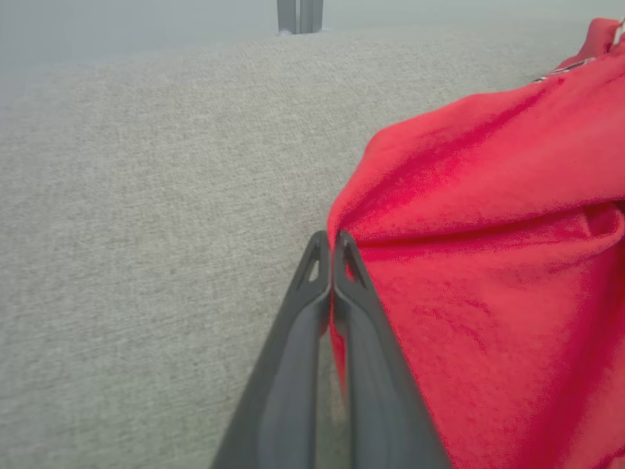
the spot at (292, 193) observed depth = 15.4 centimeters
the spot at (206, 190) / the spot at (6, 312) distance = 8.9 centimeters
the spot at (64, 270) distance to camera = 13.0 centimeters
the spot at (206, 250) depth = 13.6 centimeters
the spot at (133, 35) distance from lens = 48.3 centimeters
